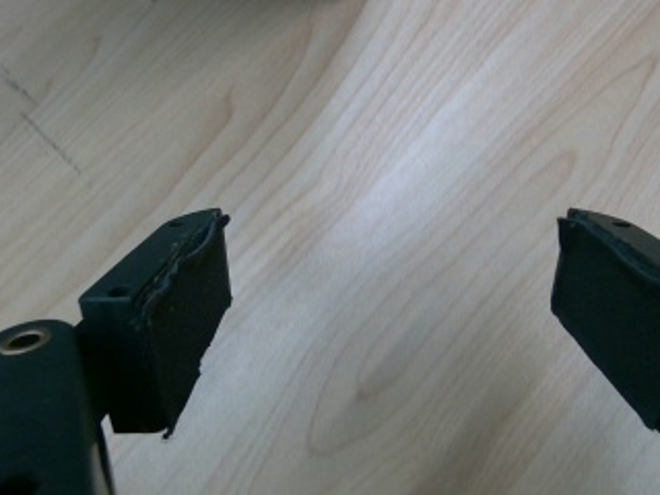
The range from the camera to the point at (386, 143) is 165 mm.
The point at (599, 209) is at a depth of 135 mm.
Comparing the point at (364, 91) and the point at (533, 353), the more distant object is the point at (364, 91).
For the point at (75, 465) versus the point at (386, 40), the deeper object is the point at (386, 40).
